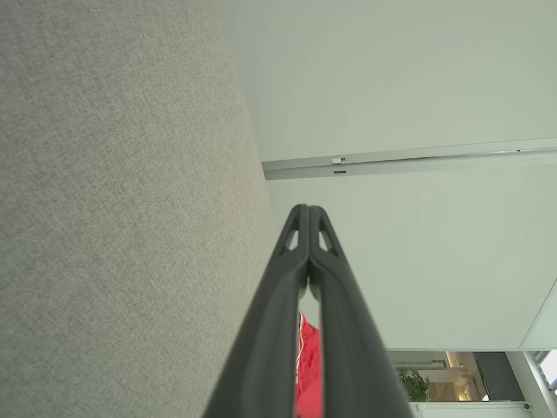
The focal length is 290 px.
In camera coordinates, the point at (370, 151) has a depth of 715 millimeters.
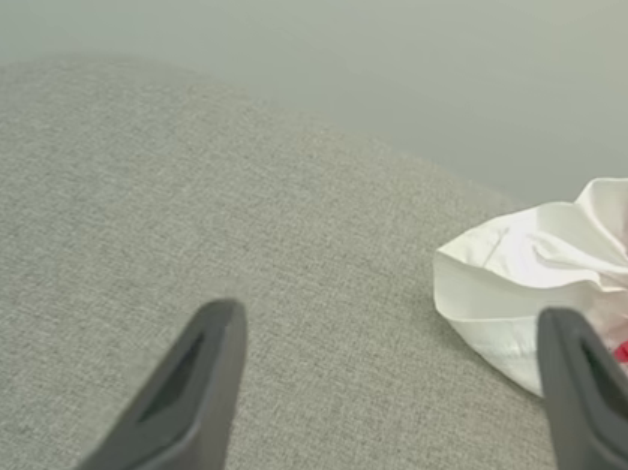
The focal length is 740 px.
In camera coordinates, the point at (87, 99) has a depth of 401 millimeters.
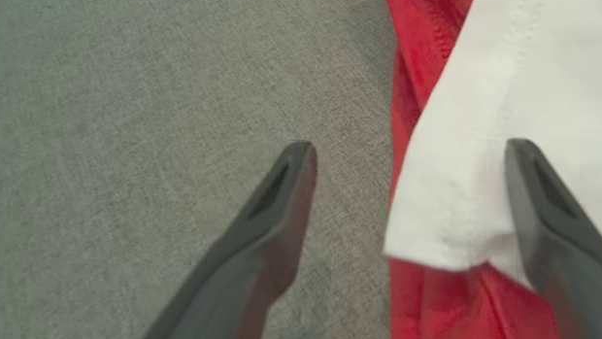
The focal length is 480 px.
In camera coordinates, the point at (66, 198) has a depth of 173 millimeters.
